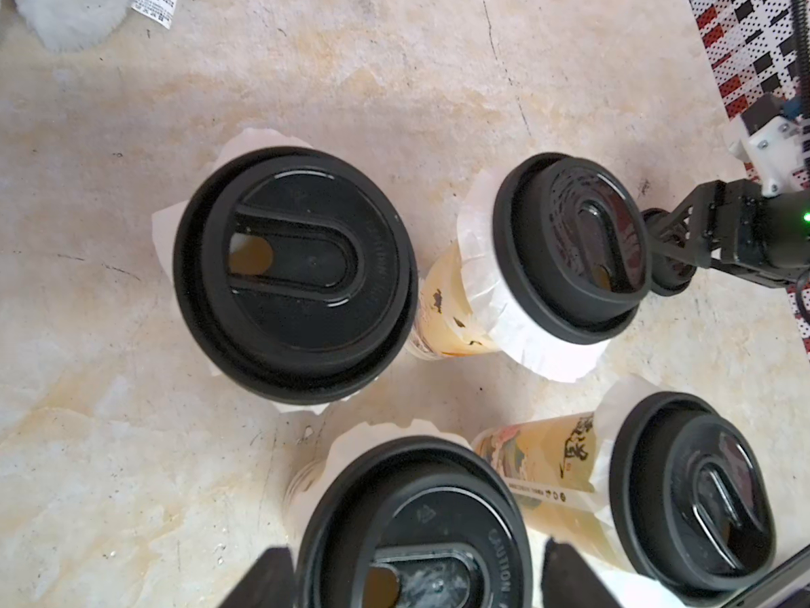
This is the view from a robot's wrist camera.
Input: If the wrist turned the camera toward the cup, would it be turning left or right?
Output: Right
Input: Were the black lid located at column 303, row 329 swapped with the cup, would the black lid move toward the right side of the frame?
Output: Yes
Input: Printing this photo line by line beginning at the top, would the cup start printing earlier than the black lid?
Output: No
